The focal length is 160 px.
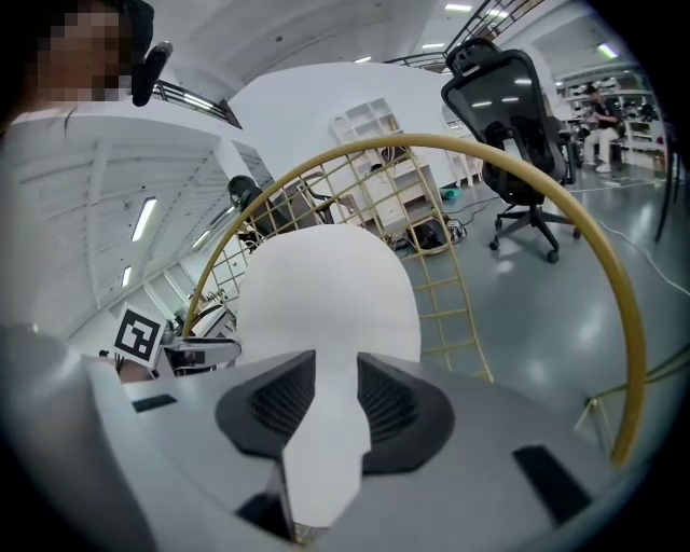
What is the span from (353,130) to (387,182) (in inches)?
39.49

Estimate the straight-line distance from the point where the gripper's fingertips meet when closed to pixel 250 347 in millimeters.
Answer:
208

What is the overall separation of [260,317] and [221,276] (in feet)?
21.979

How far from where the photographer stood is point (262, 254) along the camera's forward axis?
0.258 metres

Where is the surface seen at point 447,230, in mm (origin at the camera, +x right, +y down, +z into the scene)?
(868, -352, 1110)

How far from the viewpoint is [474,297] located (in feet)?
2.138

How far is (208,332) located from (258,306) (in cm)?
109.0

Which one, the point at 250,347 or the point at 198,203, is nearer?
the point at 250,347

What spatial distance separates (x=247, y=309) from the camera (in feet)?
0.840

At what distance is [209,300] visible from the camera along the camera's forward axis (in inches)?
205.54

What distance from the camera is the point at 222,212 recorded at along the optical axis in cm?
428.2

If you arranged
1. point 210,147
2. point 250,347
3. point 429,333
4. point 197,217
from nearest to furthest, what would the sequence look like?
1. point 250,347
2. point 429,333
3. point 210,147
4. point 197,217

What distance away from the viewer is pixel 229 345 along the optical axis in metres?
0.228

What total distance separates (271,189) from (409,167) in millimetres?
2384

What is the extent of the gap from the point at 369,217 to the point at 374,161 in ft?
3.069

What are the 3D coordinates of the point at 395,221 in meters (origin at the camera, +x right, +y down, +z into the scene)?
(0.842, -0.779, 2.233)

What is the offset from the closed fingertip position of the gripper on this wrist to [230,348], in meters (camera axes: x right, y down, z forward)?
(-0.170, 0.069, 0.120)

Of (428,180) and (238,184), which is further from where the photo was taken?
(428,180)

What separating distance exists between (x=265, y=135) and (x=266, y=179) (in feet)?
8.255

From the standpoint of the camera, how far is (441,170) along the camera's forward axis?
2.262 meters

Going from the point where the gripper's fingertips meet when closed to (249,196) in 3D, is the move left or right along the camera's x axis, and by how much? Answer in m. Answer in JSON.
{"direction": "left", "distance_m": 0.526}

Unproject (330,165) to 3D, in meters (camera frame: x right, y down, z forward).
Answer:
(-0.112, -1.777, 2.346)

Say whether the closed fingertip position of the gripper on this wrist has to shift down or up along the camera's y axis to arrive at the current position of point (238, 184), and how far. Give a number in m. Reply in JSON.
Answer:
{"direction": "up", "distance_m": 0.623}

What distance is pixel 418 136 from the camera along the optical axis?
0.116 metres

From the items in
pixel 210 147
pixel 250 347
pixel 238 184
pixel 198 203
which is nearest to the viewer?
pixel 250 347

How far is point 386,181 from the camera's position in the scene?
2.000 meters

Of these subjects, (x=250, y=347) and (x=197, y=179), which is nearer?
(x=250, y=347)
